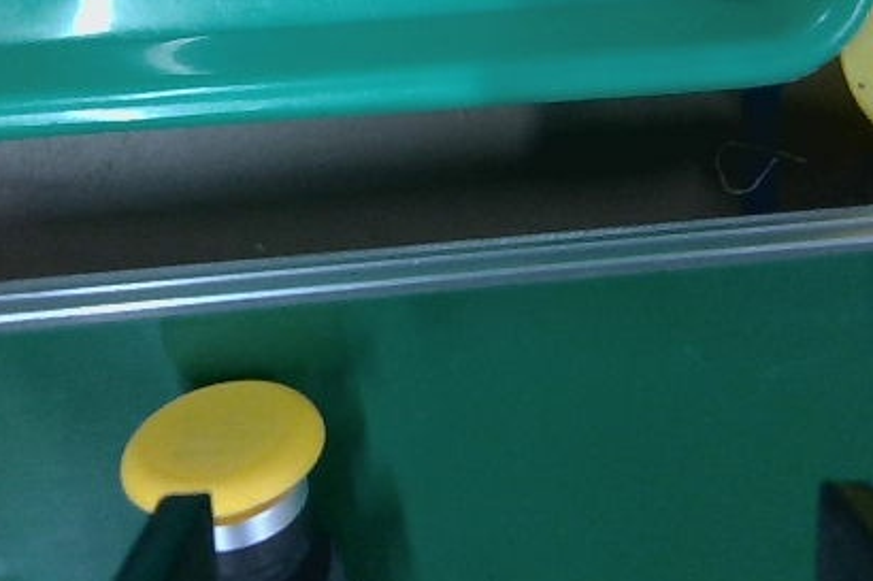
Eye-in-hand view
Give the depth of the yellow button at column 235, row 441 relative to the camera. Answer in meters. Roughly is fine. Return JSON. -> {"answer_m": 0.19}
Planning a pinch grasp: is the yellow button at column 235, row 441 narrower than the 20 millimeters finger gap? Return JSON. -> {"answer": false}
